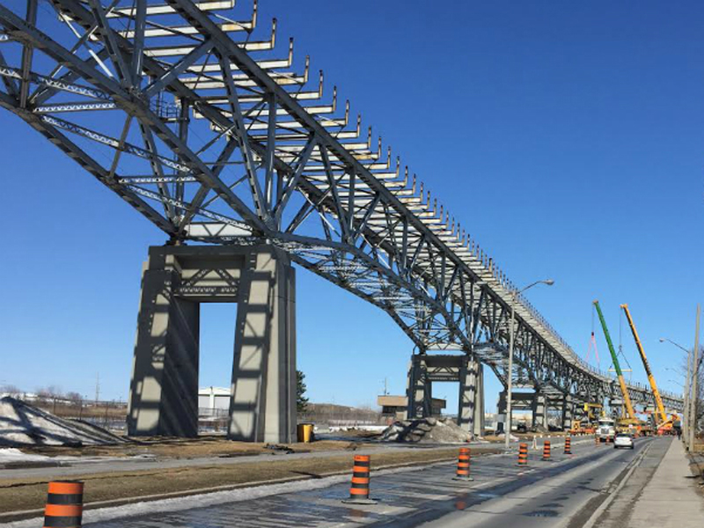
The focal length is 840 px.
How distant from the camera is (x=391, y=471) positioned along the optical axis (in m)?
30.0

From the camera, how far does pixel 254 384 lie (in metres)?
36.3

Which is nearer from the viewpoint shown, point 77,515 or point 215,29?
point 77,515

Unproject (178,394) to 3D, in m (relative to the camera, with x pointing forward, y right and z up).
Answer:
(39.34, -8.13, -6.12)

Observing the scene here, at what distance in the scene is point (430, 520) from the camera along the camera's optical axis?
16016 mm

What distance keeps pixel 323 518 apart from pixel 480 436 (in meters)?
64.3

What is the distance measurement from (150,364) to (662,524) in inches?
1082

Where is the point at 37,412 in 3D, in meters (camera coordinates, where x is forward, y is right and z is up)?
(32.47, -12.15, -5.73)

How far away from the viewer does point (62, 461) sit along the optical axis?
23.6m

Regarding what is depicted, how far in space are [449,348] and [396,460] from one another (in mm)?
45259

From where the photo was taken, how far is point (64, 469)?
2156cm

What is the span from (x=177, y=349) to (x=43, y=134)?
40.4ft

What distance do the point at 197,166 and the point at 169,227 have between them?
8.84 meters

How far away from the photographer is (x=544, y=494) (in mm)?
23438

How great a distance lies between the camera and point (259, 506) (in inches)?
681

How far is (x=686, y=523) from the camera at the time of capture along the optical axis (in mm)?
15461

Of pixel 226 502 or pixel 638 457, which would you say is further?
pixel 638 457

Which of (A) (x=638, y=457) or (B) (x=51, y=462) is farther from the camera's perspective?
(A) (x=638, y=457)

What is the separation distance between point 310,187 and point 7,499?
112 ft

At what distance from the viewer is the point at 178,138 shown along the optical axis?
98.9 ft

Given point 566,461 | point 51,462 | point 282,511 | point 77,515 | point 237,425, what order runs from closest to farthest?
point 77,515 < point 282,511 < point 51,462 < point 237,425 < point 566,461

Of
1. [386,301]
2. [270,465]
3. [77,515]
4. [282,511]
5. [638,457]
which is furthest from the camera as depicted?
[386,301]

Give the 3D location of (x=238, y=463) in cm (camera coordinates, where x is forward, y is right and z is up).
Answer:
(2730, -367, -647)
